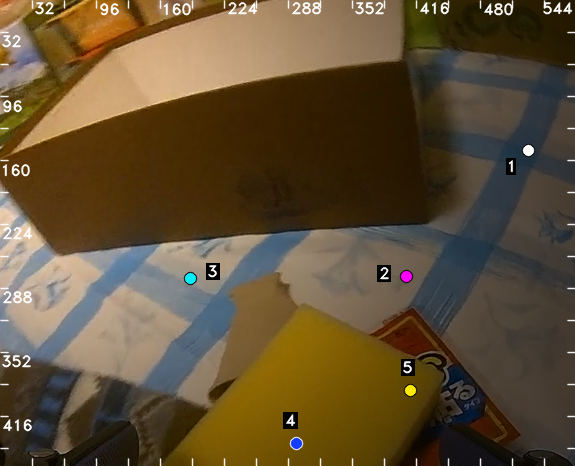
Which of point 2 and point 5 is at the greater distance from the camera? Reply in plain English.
For point 2 versus point 5, the deeper object is point 2.
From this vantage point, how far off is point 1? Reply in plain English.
Point 1 is at a depth of 12.8 inches.
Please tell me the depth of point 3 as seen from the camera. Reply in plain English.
The distance from the camera to point 3 is 13.0 inches.
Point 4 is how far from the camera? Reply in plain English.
The camera sees point 4 at a depth of 6.1 inches.
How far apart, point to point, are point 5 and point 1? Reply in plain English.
A straight line from point 5 to point 1 would be 9.8 inches long.
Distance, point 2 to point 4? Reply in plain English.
A string stretched from point 2 to point 4 would measure 5.8 inches.
